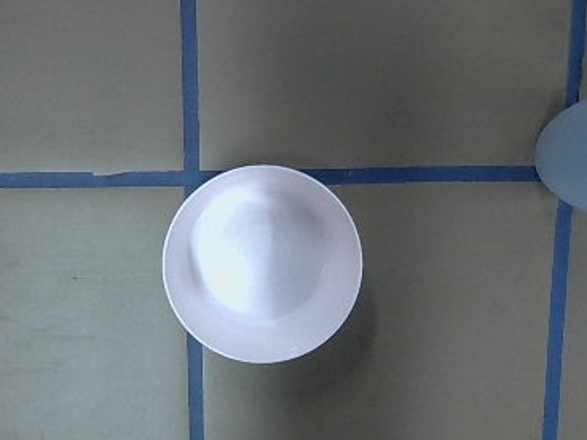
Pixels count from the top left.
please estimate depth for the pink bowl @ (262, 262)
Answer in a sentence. Seen from the camera, the pink bowl @ (262, 262) lies at a depth of 0.481 m.
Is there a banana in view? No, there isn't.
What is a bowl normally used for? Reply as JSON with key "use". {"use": "holding food"}
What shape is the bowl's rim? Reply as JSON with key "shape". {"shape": "circle"}
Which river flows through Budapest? The Danube flows through Budapest.
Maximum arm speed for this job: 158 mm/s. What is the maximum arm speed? 158 mm/s
